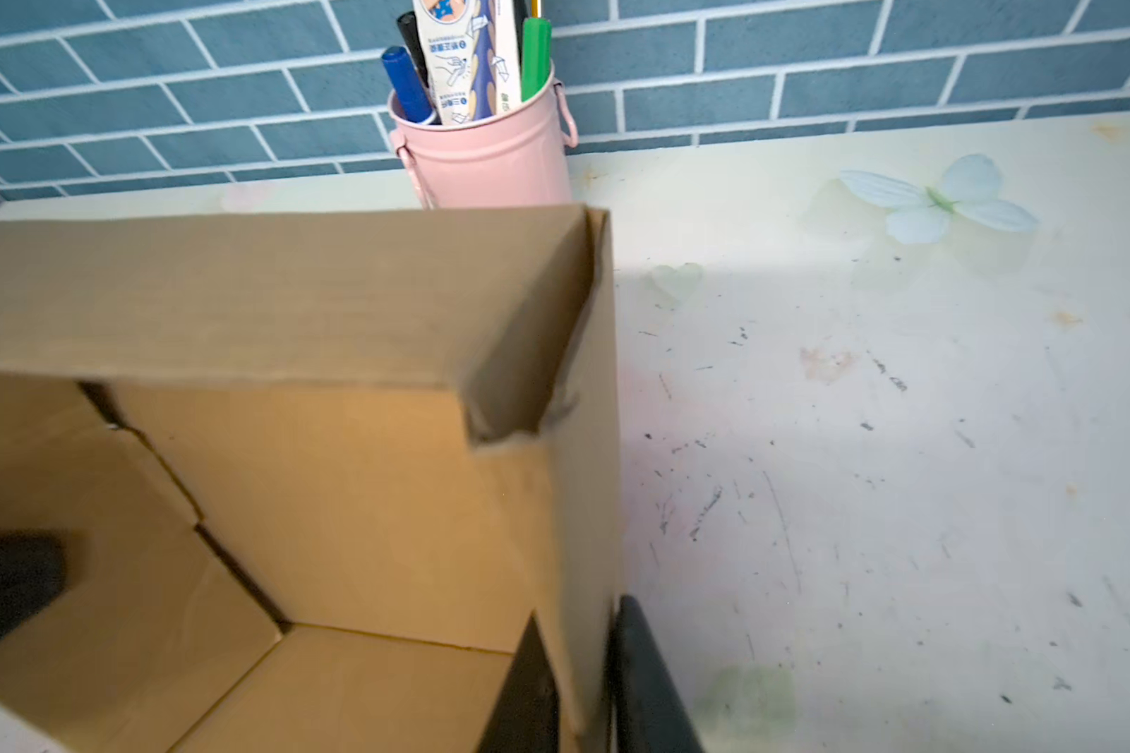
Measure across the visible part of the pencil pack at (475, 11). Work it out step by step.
Actual size ≈ 4.8 cm
Edges: (416, 16), (513, 8)
Size in the image = √((513 − 416)² + (16 − 8)²) = 97 px
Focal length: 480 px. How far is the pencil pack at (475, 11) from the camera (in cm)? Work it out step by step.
Depth = focal length × actual size ÷ size in the image = 480 × 4.8 ÷ 97 = 23.8 cm
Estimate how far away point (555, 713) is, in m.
0.070
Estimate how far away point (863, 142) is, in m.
0.385
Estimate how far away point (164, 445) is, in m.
0.143
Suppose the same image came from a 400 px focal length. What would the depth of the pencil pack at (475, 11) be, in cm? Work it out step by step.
Depth = focal length × actual size ÷ size in the image = 400 × 4.8 ÷ 97 = 19.8 cm
